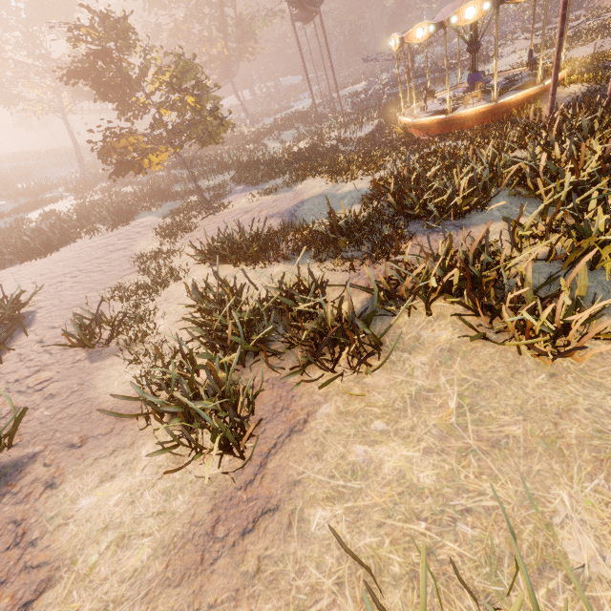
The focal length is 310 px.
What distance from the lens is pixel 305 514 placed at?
3570 millimetres

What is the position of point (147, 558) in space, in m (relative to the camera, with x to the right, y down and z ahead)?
(-1.83, 2.94, 3.54)

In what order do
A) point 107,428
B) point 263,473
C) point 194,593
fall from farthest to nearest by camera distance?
point 107,428
point 263,473
point 194,593

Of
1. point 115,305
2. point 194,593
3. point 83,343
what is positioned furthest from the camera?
point 115,305

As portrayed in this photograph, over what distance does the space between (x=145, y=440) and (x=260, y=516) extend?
2.48m

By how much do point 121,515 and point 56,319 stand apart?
7351mm

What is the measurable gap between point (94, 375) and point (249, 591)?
219 inches

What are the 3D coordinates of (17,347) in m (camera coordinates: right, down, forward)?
(-7.42, 1.10, 7.88)

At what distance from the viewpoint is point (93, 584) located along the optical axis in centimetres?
342

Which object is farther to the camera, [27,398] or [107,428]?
[27,398]

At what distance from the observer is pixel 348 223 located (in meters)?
8.57

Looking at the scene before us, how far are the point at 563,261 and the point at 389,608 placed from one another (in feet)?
19.0

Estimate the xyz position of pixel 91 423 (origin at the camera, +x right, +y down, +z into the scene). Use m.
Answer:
(-3.86, 2.12, 5.50)

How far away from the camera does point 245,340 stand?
646 centimetres

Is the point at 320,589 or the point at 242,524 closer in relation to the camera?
the point at 320,589

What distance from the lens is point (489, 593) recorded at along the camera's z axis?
8.75 feet

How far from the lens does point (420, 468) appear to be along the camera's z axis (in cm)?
361

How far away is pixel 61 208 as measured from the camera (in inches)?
879

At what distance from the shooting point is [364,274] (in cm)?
706

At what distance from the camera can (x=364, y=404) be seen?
4.50m

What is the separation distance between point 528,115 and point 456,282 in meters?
13.6

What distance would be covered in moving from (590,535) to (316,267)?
649 cm

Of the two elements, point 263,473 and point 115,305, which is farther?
point 115,305
